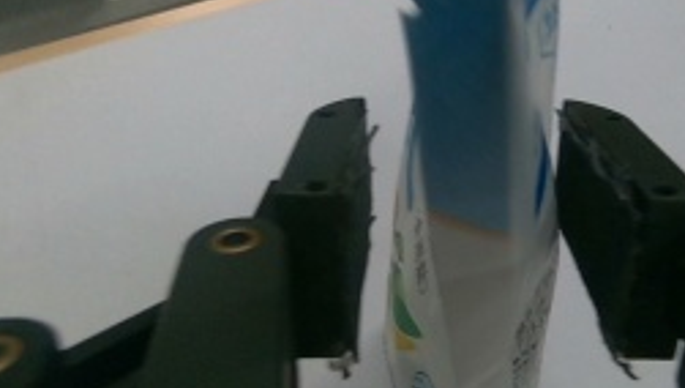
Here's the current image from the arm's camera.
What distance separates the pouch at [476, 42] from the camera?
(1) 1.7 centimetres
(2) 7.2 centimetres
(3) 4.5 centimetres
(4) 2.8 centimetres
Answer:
(2) 7.2 centimetres
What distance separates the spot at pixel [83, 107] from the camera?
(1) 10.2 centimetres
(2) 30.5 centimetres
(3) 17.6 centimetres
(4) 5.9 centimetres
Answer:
(2) 30.5 centimetres
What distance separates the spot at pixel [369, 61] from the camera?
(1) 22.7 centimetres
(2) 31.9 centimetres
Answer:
(2) 31.9 centimetres
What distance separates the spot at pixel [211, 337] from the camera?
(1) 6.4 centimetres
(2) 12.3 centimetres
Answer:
(1) 6.4 centimetres
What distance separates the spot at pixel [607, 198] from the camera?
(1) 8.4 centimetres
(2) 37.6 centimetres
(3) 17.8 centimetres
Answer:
(1) 8.4 centimetres
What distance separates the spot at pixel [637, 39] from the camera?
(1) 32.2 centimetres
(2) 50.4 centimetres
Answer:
(1) 32.2 centimetres
